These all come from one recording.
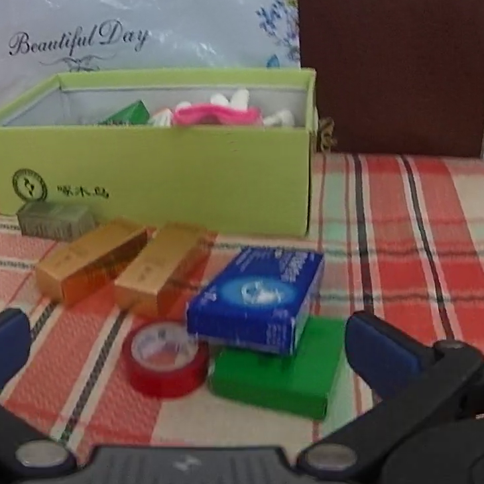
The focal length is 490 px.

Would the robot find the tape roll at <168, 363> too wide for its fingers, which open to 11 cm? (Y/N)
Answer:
N
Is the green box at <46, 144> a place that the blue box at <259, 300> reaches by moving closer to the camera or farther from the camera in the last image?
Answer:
farther
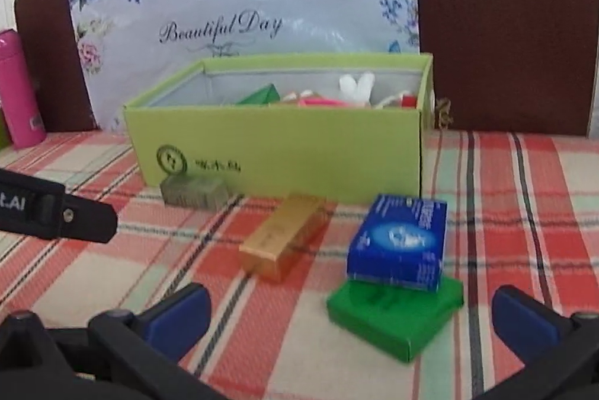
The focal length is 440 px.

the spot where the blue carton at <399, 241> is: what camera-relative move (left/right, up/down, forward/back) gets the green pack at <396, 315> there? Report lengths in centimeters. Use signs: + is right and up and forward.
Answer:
(+0.4, +3.8, +3.0)
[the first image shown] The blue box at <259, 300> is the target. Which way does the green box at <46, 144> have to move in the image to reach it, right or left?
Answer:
right
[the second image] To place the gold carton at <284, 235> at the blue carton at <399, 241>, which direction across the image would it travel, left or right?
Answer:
right
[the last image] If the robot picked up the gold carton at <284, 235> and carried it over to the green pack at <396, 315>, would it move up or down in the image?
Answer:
down
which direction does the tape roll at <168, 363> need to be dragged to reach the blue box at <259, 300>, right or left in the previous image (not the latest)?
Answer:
right
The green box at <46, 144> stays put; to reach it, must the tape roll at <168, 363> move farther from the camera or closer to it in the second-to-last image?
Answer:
farther
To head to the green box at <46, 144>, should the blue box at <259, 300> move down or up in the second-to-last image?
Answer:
up
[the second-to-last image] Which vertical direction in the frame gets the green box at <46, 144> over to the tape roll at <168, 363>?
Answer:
down
